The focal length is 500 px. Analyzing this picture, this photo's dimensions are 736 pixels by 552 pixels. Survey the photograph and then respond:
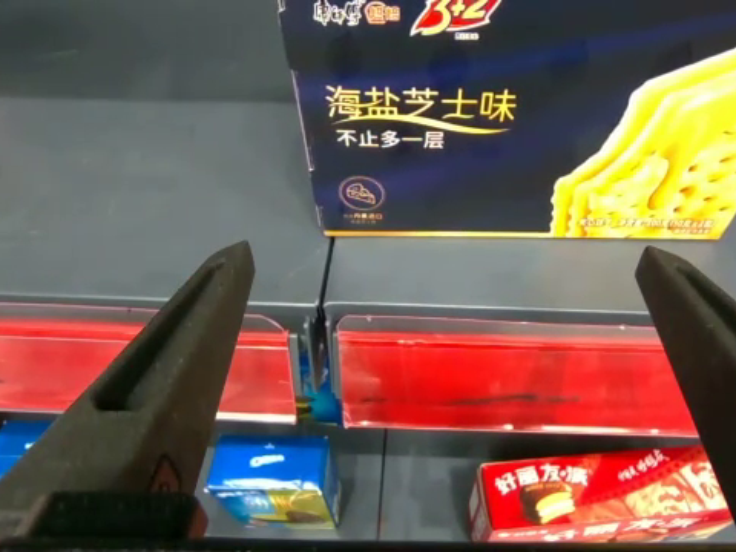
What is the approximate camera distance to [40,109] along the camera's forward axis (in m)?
0.274

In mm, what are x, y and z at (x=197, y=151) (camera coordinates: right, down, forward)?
(-81, -60, 246)

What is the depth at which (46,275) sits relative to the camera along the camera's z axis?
0.208 meters

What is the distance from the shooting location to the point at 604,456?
41.4cm

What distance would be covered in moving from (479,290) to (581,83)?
3.11 inches

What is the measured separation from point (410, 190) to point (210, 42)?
0.193 meters

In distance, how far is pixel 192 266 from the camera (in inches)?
8.05

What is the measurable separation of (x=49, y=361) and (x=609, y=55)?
8.77 inches

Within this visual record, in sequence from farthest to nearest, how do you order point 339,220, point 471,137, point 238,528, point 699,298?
point 238,528 > point 339,220 > point 471,137 > point 699,298

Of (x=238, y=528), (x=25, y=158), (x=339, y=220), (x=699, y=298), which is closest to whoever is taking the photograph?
(x=699, y=298)

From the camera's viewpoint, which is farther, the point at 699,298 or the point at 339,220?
the point at 339,220

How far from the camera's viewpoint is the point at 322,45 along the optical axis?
147 mm

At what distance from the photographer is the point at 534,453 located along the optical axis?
1.643ft

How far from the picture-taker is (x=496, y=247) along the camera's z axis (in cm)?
19.8

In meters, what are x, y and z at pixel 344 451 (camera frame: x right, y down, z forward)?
(-0.025, 0.189, 0.543)

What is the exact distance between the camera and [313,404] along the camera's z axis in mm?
205

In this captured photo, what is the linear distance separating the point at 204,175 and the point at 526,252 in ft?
0.485

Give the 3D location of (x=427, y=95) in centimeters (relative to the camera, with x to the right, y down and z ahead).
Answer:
(1.9, -5.6, 15.5)

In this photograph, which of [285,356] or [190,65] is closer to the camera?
[285,356]

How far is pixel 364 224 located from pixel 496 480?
30.4 cm

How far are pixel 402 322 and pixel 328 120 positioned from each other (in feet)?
0.243

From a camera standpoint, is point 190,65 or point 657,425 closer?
point 657,425

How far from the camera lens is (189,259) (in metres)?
0.207
